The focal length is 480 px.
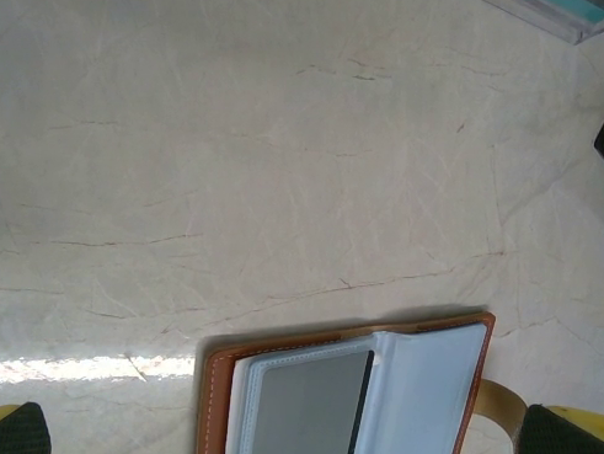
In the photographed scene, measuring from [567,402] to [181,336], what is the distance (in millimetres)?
302

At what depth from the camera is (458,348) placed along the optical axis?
229 millimetres

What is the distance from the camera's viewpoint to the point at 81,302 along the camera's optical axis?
0.139m

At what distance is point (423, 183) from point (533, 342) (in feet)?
0.492

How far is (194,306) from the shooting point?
16.0cm

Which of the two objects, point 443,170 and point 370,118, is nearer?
point 370,118

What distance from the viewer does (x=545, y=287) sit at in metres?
0.279

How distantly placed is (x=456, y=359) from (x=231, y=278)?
0.128m

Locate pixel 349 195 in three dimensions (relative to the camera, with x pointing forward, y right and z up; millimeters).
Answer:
(183, 18, 12)

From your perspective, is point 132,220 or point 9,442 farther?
point 132,220

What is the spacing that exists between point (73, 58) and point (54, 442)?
0.377 ft

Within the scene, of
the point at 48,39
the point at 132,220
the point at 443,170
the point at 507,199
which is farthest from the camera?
the point at 507,199

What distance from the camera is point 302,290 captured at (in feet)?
0.600

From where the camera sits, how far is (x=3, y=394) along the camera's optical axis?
0.435ft

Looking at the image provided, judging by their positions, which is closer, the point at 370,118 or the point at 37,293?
the point at 37,293

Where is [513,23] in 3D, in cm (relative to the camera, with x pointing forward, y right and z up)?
(20.6, 8.7, 8.4)

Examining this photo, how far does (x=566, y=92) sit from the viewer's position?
23.9 cm

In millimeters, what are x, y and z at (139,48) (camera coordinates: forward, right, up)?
(130, -44, 48)

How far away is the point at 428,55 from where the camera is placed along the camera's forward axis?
0.610 ft

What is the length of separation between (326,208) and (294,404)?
75 millimetres

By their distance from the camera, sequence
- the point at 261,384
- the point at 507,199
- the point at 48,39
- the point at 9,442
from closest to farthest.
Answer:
the point at 9,442 < the point at 48,39 < the point at 261,384 < the point at 507,199

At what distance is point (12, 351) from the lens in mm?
131
